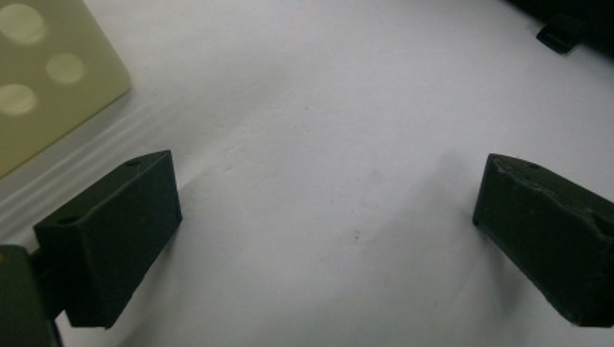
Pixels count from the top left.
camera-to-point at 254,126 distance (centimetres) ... 10.8
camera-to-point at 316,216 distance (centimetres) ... 9.6
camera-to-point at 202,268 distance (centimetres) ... 8.8
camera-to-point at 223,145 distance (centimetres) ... 10.5
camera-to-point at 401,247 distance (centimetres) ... 9.2
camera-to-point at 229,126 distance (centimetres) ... 10.8
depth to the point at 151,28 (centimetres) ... 12.7
